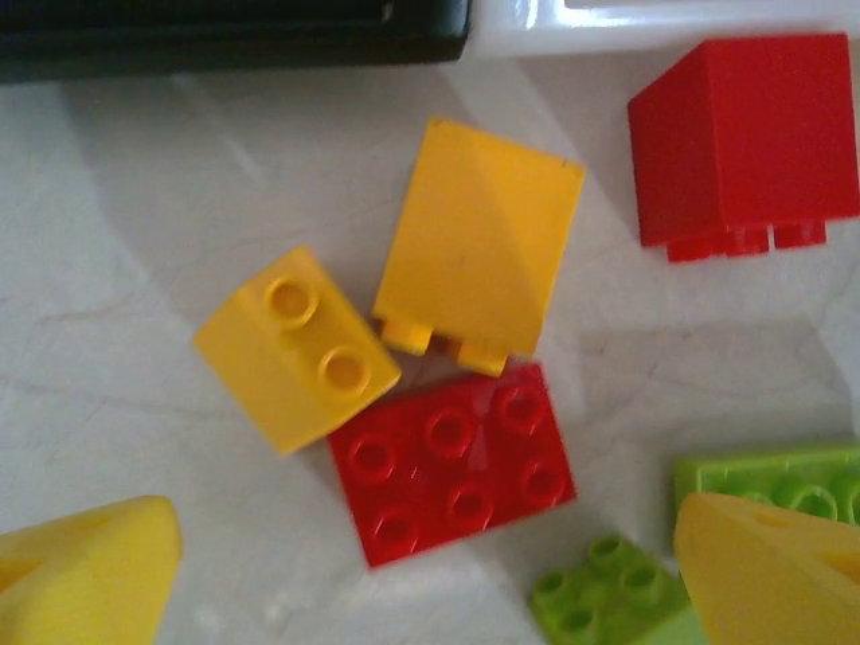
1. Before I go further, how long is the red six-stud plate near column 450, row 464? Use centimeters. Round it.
5 cm
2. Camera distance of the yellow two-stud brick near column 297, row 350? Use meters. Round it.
0.10 m
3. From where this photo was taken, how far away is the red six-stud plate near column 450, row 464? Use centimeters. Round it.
11 cm
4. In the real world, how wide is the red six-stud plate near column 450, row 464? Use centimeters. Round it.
3 cm
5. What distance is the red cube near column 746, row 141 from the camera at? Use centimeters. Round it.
10 cm
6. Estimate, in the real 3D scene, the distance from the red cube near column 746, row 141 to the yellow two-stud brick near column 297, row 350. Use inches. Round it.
4 in
